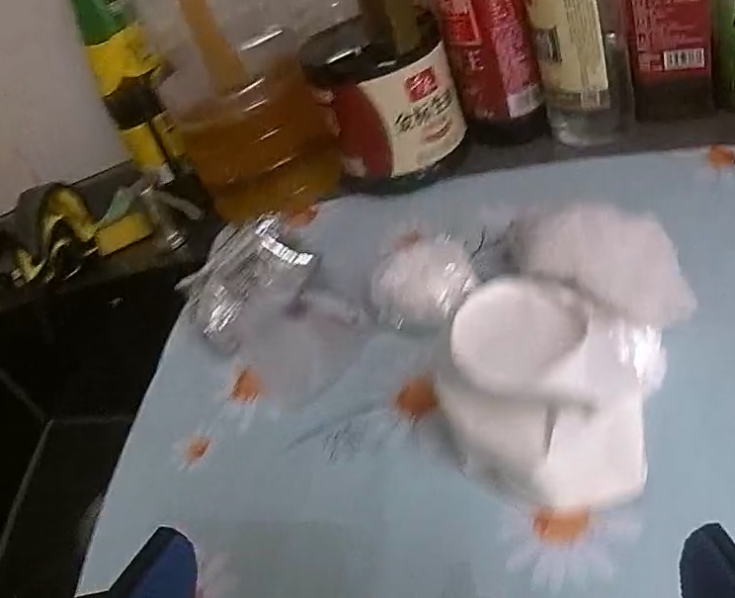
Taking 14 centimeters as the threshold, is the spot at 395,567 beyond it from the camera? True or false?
True.
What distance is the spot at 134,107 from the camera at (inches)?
18.2
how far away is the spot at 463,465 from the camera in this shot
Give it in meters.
0.267
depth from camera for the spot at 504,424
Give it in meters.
0.222
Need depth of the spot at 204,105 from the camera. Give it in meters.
0.413
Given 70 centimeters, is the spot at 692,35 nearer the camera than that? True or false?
True.
